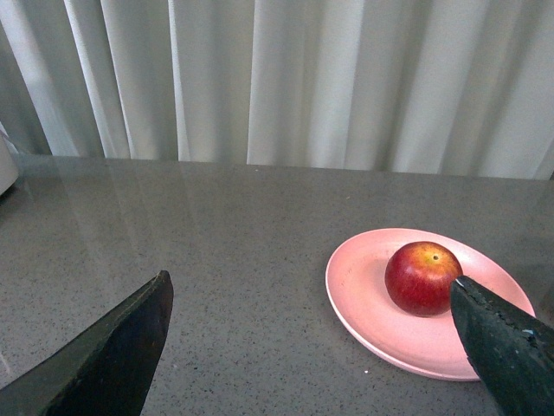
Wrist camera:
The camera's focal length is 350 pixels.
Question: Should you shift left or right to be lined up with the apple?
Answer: right

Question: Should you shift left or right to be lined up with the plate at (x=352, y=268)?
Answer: right

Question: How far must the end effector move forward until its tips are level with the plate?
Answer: about 10.9 in

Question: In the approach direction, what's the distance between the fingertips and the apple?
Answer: about 7.9 in

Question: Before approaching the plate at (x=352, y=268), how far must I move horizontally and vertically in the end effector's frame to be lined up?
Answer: right 3.6 in, down 8.6 in

